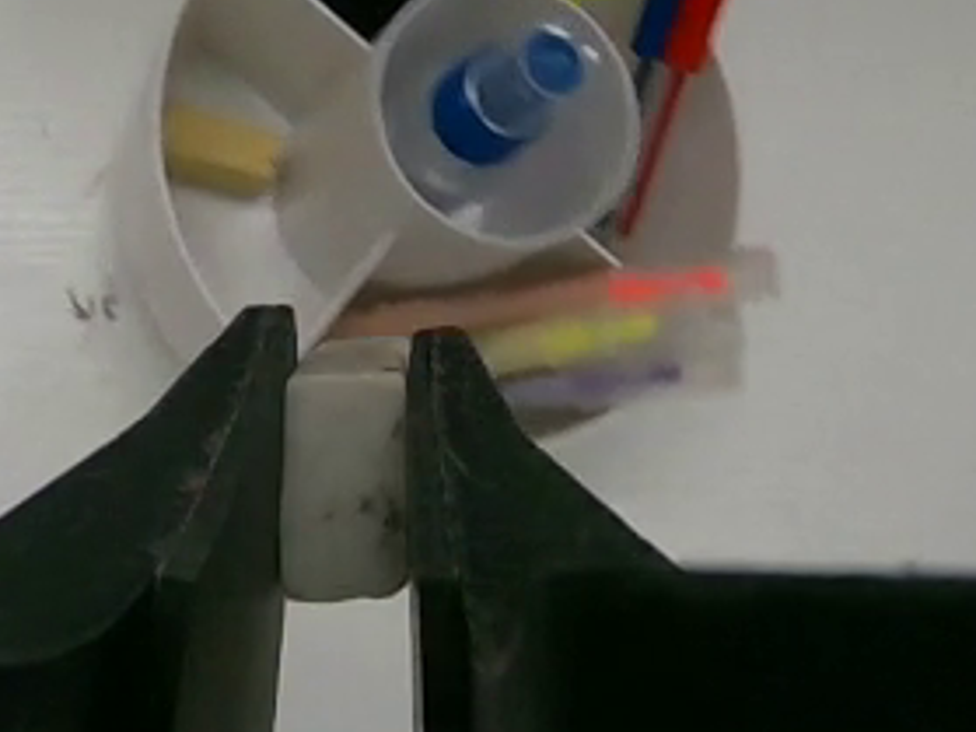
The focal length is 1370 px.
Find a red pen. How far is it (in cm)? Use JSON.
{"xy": [701, 12], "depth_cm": 33.6}
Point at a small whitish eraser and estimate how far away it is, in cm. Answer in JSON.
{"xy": [348, 488], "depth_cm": 12.6}
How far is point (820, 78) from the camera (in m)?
0.47
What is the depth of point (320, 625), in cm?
37.9
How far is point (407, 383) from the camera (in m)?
0.12
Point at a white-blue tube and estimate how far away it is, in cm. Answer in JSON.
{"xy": [491, 96], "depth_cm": 27.7}
